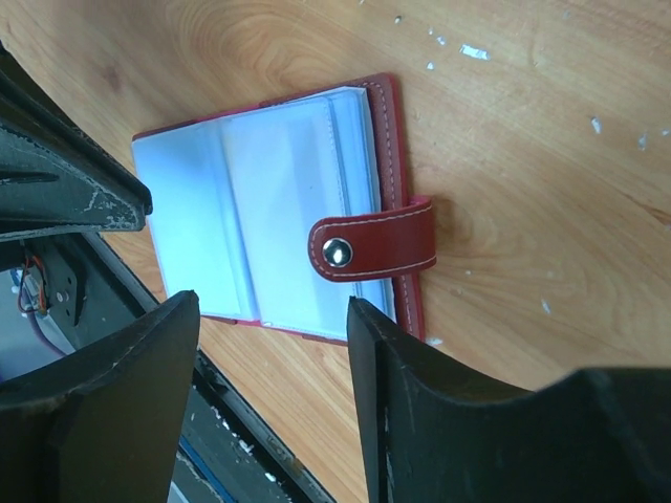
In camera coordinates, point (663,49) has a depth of 11.1 cm.
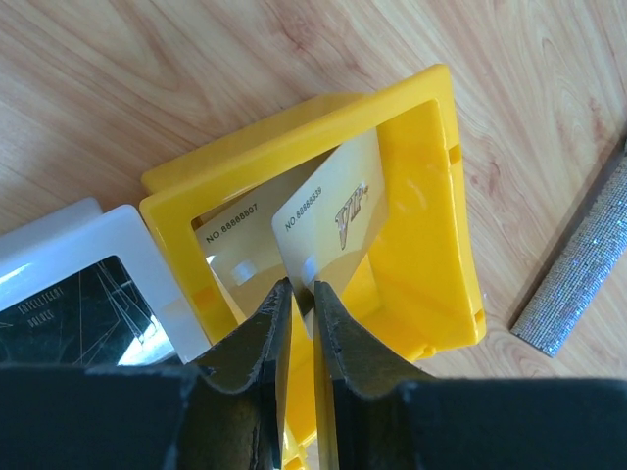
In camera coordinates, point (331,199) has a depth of 15.5 cm.
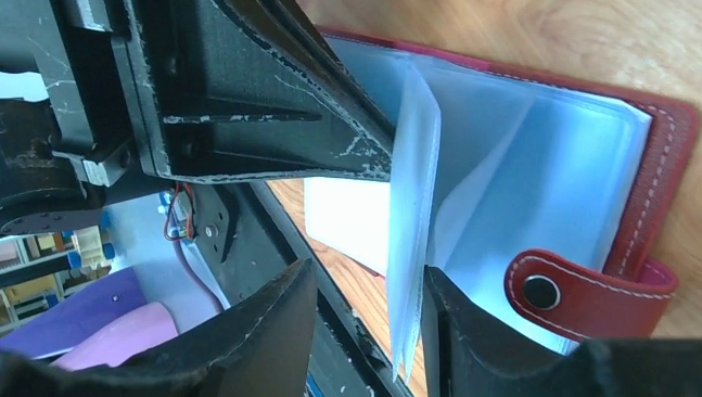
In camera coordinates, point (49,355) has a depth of 61.6 cm.
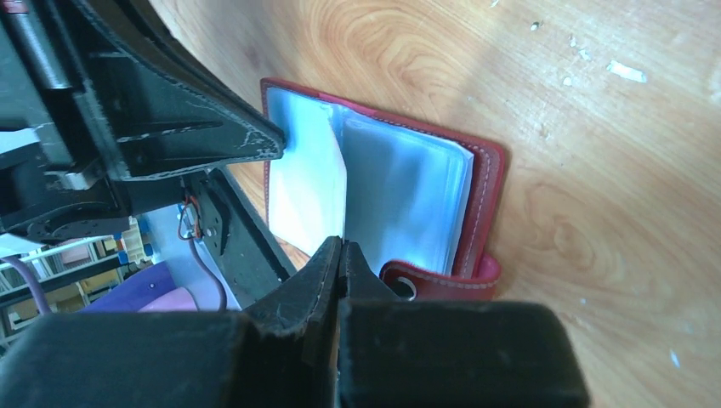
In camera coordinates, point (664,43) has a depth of 8.2 cm.
